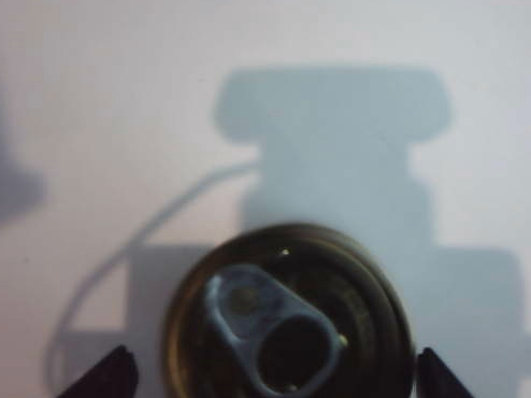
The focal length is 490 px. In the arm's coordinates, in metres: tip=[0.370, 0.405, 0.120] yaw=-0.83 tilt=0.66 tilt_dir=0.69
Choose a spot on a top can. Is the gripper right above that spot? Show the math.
Top can: pixel (288, 341)
Spot straight below the gripper: (281, 352)
Error right in the image ≈ 0.001 m
Error up in the image ≈ 0.002 m
Image right, in the arm's axes = (cos(yaw), sin(yaw)) = (cos(-0.83), sin(-0.83)) = (0.675, -0.738)
Image up, in the arm's axes = (-sin(yaw), cos(yaw)) = (0.738, 0.675)
Move = error right × image right + error up × image up = 0.001 × (0.675, -0.738) + 0.002 × (0.738, 0.675) = (0.002, 0.001) m
New position = tip + move = (0.370, 0.405) + (0.002, 0.001) = (0.372, 0.406) m
Distance to move = √(0.002² + 0.001²) = 0.002 m
Lined up (within 0.02 m)? 0.002 < 0.02, so yes
